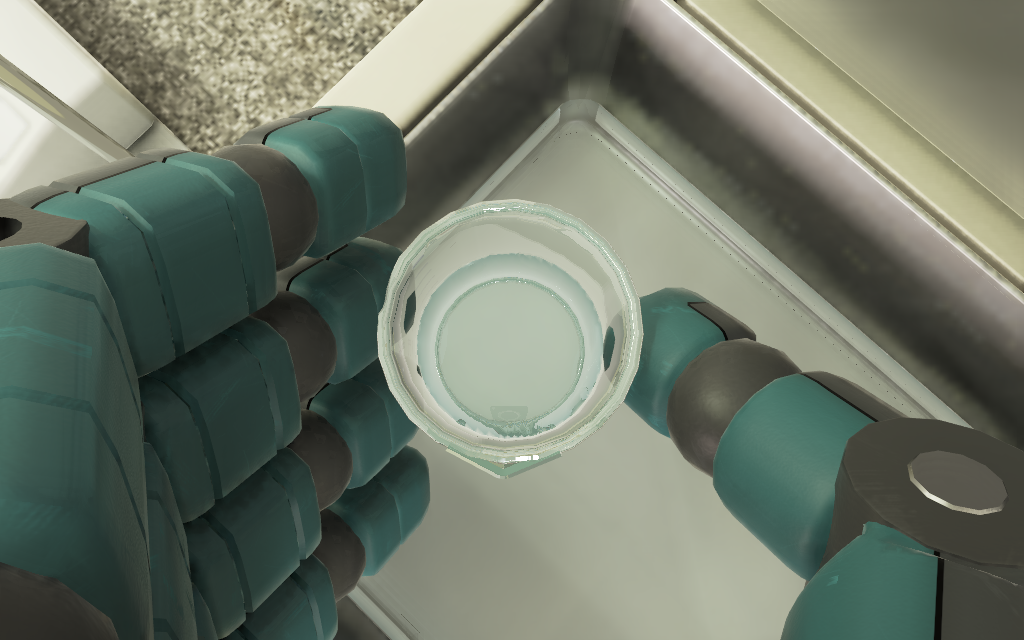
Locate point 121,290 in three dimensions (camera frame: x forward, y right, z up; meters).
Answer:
(0.097, -0.051, 0.004)

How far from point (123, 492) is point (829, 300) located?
31.8 cm

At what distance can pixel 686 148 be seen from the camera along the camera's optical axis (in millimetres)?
319

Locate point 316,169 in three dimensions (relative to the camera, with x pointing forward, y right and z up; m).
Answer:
(0.128, -0.033, 0.026)

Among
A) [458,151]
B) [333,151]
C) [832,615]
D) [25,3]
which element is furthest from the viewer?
[25,3]

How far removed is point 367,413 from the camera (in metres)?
0.16

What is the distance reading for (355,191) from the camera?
13.6 cm

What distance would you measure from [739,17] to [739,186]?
7.9cm

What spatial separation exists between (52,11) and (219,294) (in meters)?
0.51

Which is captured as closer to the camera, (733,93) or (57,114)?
(733,93)

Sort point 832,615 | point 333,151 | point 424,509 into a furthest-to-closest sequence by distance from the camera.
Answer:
point 424,509 → point 333,151 → point 832,615

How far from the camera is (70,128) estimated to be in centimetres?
32.7

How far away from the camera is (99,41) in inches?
19.48

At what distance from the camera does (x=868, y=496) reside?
0.11 m

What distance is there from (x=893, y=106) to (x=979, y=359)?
10.8cm

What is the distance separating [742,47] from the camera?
247 millimetres

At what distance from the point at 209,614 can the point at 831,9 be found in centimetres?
22.1

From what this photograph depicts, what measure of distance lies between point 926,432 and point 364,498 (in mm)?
116

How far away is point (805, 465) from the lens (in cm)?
12.1

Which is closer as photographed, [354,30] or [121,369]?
[121,369]

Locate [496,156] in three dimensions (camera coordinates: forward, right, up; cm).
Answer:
(32.8, -0.7, 7.1)

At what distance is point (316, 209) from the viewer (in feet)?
0.42

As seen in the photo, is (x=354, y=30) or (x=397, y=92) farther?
(x=354, y=30)
